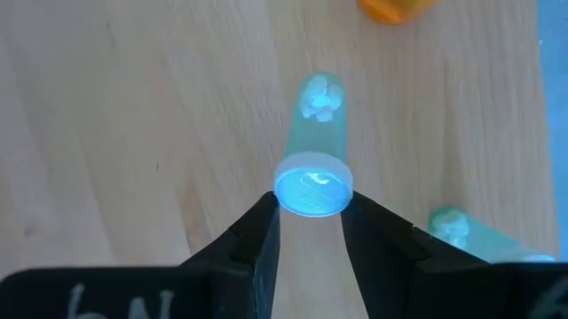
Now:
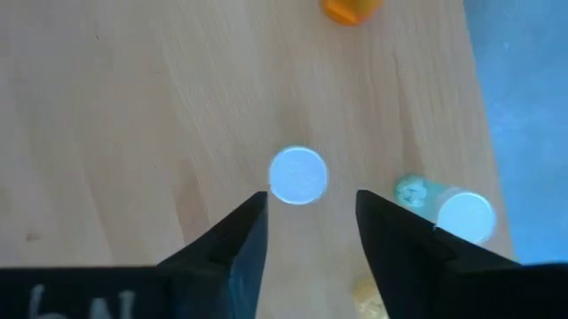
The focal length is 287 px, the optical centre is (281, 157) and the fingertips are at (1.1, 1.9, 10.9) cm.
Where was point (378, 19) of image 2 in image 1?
[426, 18]
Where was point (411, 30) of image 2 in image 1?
[466, 32]
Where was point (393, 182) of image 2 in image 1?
[429, 216]
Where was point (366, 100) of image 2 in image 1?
[404, 114]
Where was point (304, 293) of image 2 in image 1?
out of view
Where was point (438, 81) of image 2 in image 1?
[495, 96]
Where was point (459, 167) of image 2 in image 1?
[510, 203]
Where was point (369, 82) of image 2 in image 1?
[409, 93]
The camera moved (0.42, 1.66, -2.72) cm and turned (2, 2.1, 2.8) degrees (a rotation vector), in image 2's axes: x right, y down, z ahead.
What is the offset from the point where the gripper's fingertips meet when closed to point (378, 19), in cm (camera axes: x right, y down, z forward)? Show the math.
Match in image 1: (426, 18)
Lens distortion: small
Corrected for the turn = (426, 18) rotated by (-2, -2.1, -2.8) degrees = (404, 26)
Shift in x = 404 - 378 = 26 px
Pixels from centre = 404 - 281 = 123 px
Depth = (focal length * move right - pixels from centre * move ahead) / shift = (287 * 0.42 - 123 * (-2.72)) / 26 = (120.54 - (-334.56)) / 26 = 455.1 / 26 = 17.5 cm
Right of the camera = (x - centre x) * depth / focal length = (378 - 281) * 17.5 / 287 = 5.9 cm
Down from the camera = (y - centre y) * depth / focal length = (19 - 157) * 17.5 / 287 = -8.4 cm
From the fingertips = (right, down, depth) - fingertips = (5.9, -8.4, 17.5) - (1.1, 1.9, 10.9) = (4.8, -10.3, 6.6) cm
Between the fingers? no
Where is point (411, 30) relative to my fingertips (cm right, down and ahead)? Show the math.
Match in image 1: (466, 32)
Lens distortion: small
Corrected for the turn = (466, 32) rotated by (-2, -2.1, -2.8) degrees = (443, 38)
Shift in x = 443 - 411 = 32 px
Pixels from centre = 443 - 281 = 162 px
Depth = (focal length * move right - pixels from centre * move ahead) / shift = (287 * 0.42 - 162 * (-2.72)) / 32 = (120.54 - (-440.64)) / 32 = 561.18 / 32 = 17.5 cm
Right of the camera ≈ 8.1 cm
Down from the camera ≈ -7.9 cm
From the fingertips = (right, down, depth) - fingertips = (8.1, -7.9, 17.5) - (1.1, 1.9, 10.9) = (7.0, -9.8, 6.6) cm
Between the fingers? no
